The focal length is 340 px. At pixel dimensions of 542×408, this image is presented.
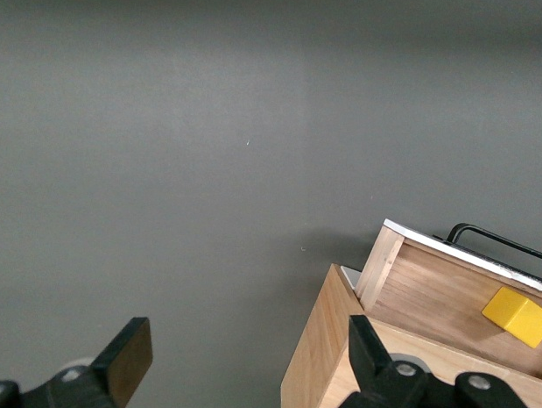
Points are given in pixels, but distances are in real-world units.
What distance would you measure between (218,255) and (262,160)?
0.600 feet

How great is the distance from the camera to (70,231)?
595mm

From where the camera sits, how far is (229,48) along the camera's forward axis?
547 mm

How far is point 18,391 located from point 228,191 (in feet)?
1.587

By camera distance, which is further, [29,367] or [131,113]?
[29,367]

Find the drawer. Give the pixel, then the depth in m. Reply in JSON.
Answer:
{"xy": [444, 289], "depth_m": 0.465}

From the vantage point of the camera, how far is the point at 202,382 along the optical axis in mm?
631

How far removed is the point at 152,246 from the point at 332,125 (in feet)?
1.216

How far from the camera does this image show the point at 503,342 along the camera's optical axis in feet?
1.556

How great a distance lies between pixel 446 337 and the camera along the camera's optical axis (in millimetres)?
474

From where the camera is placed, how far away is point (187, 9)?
0.540 m

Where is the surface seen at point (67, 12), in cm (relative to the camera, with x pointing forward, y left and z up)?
(54.6, 32.5, 30.6)

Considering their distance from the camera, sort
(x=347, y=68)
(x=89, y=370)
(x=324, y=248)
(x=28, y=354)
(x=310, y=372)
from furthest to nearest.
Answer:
1. (x=28, y=354)
2. (x=324, y=248)
3. (x=347, y=68)
4. (x=310, y=372)
5. (x=89, y=370)

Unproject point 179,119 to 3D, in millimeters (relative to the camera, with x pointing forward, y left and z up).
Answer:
(564, 151, 139)

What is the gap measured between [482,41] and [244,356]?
0.667 metres

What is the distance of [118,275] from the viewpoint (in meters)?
0.605

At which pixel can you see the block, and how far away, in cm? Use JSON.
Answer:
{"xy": [514, 315], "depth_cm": 42.6}

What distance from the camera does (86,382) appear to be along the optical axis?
10.1 cm

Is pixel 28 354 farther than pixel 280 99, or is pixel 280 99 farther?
pixel 28 354
